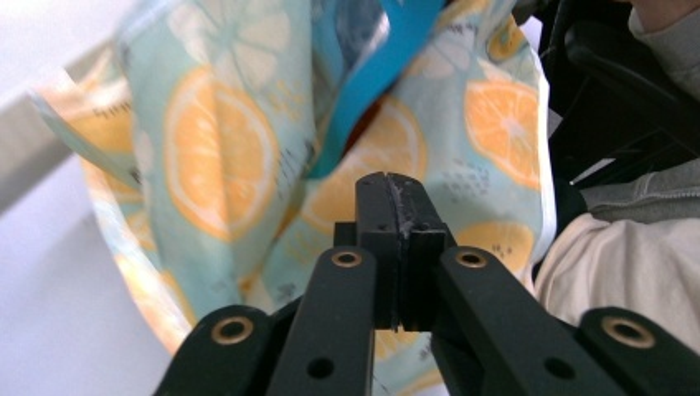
(1) The spot at (577, 68) or the spot at (319, 162), which one's closer?
Solution: The spot at (319, 162)
(2) The spot at (657, 111) or the spot at (629, 266), which one's closer?
Solution: The spot at (629, 266)
(3) The spot at (664, 193) or the spot at (58, 147), which one's closer?
Solution: The spot at (58, 147)
